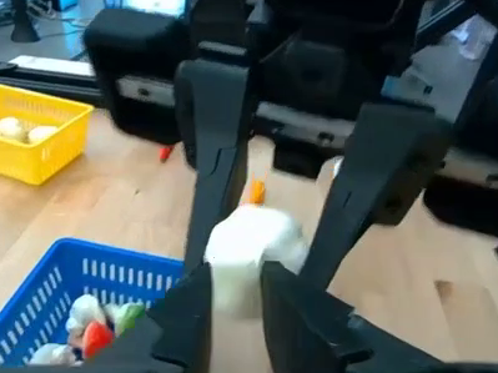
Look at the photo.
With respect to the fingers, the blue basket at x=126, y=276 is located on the left.
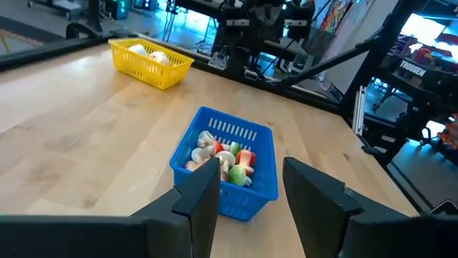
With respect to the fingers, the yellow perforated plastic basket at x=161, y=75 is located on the left.
